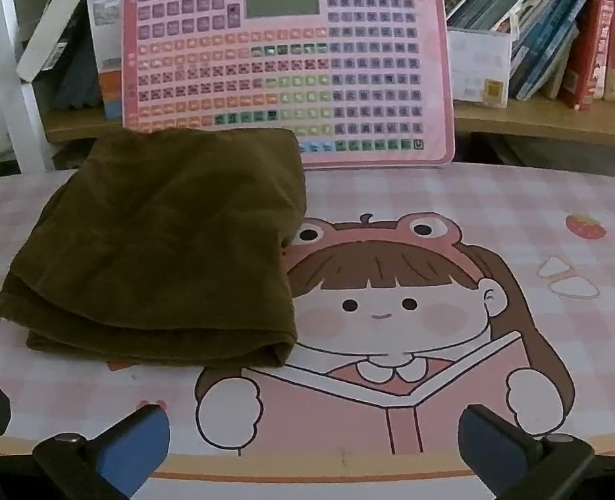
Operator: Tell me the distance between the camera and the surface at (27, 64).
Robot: roughly 16.5 inches
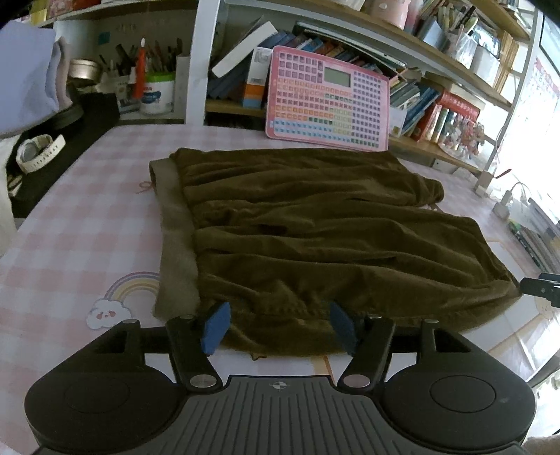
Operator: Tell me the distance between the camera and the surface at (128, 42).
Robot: roughly 19.6 inches
